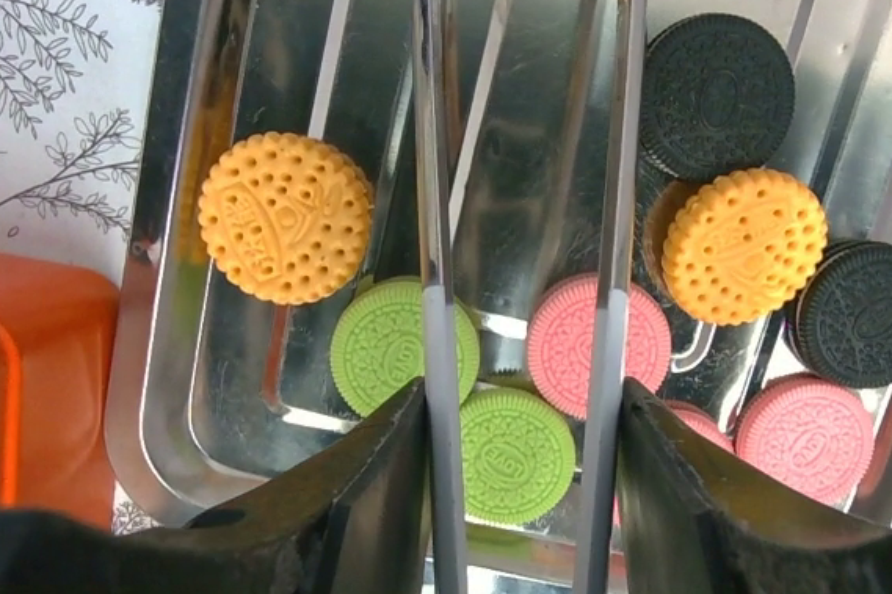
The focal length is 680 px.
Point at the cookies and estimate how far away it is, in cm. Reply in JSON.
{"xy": [743, 245], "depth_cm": 19.1}
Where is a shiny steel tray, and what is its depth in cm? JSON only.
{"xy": [179, 108], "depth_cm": 19.1}
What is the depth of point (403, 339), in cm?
20.1
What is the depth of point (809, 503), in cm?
7.6
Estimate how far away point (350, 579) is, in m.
0.07
